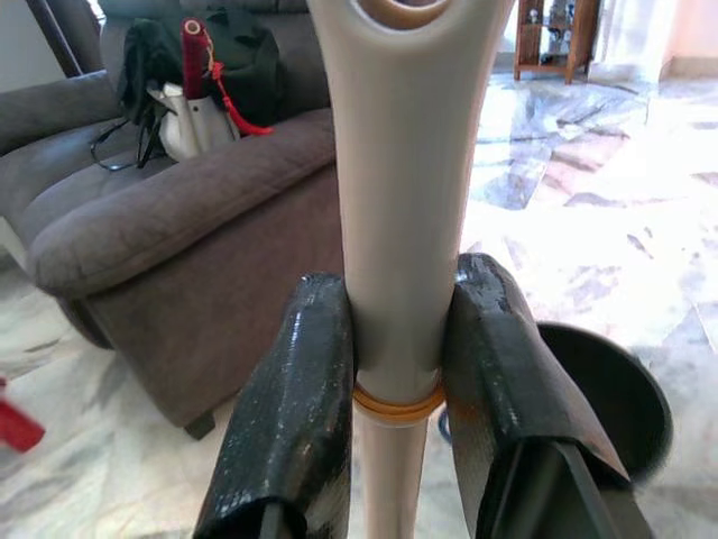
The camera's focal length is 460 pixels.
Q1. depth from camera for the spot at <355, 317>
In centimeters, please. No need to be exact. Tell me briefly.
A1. Around 9 cm.

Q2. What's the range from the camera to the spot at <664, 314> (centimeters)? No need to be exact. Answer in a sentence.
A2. The depth is 102 cm.

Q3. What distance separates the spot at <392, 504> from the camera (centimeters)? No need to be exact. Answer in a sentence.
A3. I'd say 13 cm.

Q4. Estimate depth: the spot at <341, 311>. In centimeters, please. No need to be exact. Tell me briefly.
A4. Maybe 8 cm.

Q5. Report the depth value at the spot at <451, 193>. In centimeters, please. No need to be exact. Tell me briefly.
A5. Looks like 7 cm.

